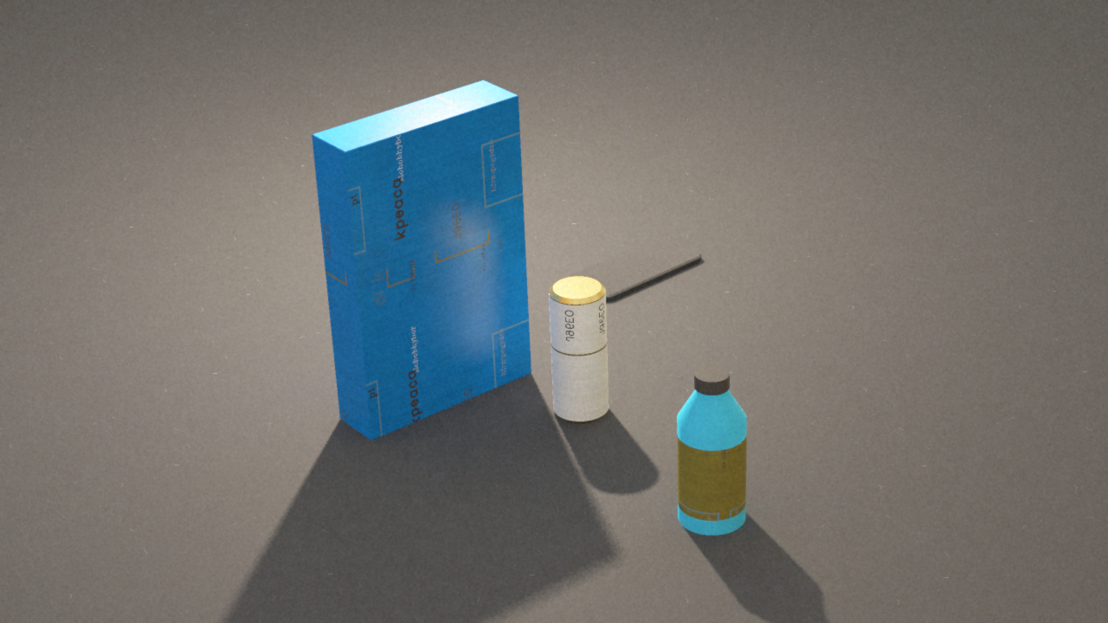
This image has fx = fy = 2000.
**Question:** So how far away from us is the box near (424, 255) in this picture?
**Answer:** approximately 6.0 feet

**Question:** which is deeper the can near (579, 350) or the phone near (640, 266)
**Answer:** the phone

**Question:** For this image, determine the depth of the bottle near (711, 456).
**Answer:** approximately 5.5 feet

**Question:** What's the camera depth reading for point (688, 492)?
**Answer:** approximately 5.6 feet

